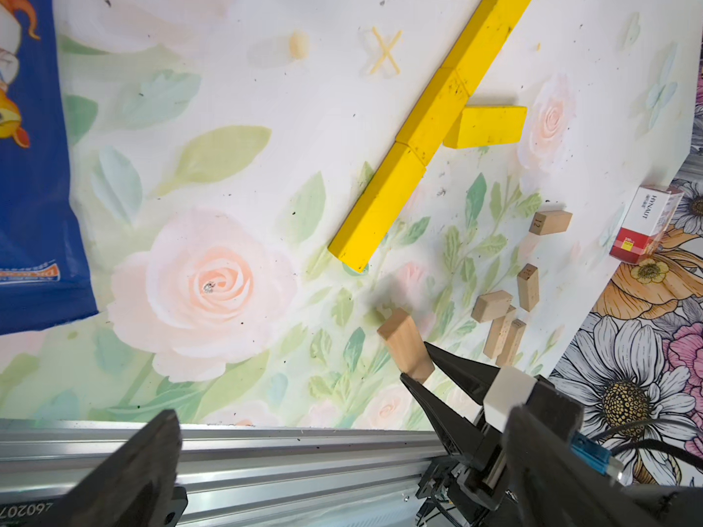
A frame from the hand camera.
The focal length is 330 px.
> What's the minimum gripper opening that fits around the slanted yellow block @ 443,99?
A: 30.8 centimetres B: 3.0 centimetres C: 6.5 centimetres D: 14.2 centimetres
B
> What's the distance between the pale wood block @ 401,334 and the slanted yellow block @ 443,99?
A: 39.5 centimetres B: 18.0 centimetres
B
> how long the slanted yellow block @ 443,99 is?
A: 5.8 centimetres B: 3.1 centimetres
A
